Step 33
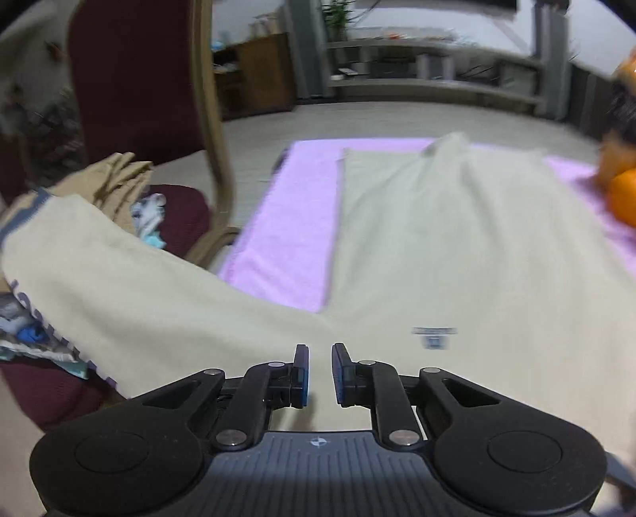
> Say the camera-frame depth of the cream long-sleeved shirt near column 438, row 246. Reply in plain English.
That's 30.5 cm.
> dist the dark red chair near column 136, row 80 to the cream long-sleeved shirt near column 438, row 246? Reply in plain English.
Roughly 51.5 cm.
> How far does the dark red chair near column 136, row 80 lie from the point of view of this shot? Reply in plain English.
32.4 cm or so.
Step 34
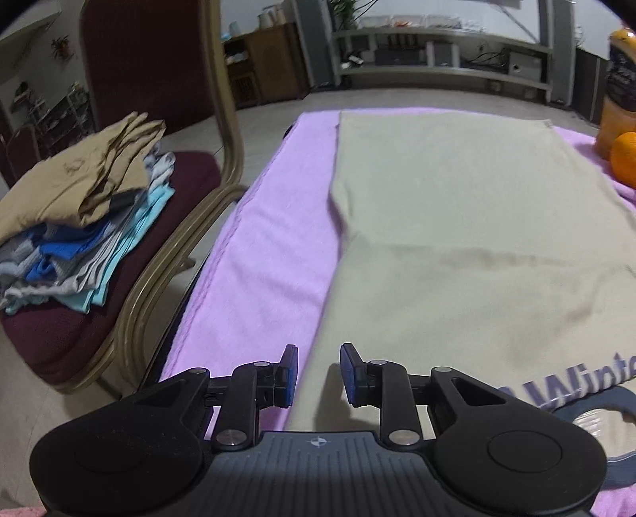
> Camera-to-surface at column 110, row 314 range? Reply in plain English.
23.3 cm from the camera.
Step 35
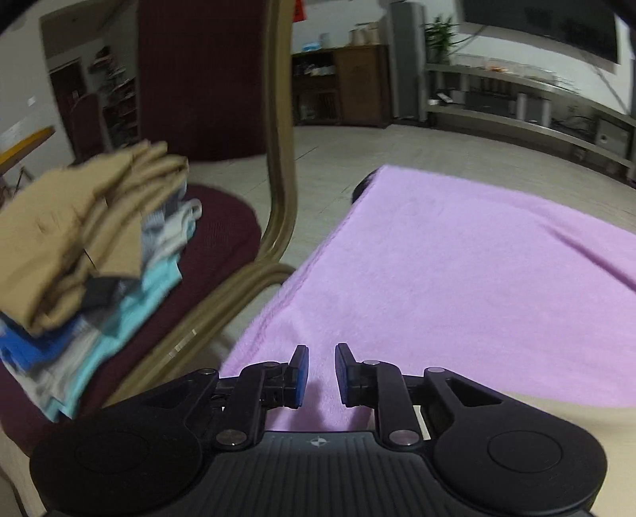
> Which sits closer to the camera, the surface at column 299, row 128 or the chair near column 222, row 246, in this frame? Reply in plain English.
The chair near column 222, row 246 is nearer the lens.
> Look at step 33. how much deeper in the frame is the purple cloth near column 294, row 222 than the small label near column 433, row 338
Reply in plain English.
The purple cloth near column 294, row 222 is farther by 13.5 cm.
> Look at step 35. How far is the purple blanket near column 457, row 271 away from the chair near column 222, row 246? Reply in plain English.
That's roughly 22.9 cm.
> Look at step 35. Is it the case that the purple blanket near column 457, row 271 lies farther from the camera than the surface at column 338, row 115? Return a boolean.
false
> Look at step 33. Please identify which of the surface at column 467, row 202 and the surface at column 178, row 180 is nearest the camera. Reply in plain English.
The surface at column 467, row 202 sits closer.
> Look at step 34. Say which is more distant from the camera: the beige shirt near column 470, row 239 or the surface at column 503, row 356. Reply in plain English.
The beige shirt near column 470, row 239 is more distant.
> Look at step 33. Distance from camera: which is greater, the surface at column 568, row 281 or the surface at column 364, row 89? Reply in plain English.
The surface at column 364, row 89 is the farther one.
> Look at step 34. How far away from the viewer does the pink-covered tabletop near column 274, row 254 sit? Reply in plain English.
Around 27.6 cm.
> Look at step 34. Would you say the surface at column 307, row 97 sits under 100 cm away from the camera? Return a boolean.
false
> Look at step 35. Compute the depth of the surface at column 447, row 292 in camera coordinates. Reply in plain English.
Close to 24.6 cm.
